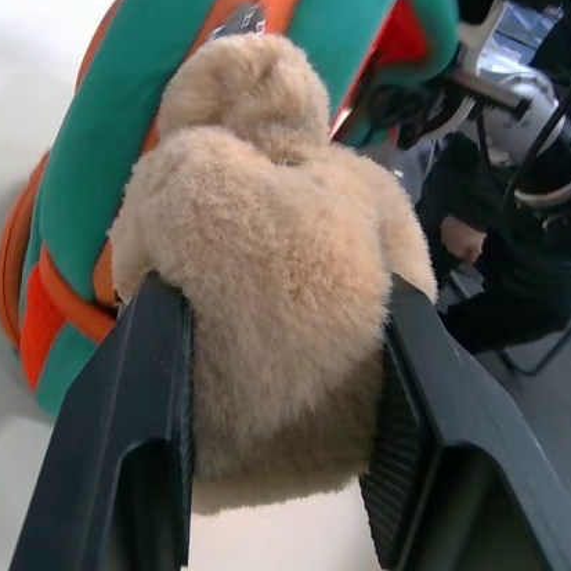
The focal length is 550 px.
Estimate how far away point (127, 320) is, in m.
0.069
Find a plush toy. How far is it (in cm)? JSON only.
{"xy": [267, 252], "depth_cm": 6.9}
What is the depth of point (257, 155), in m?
0.084
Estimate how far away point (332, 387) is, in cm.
6.9
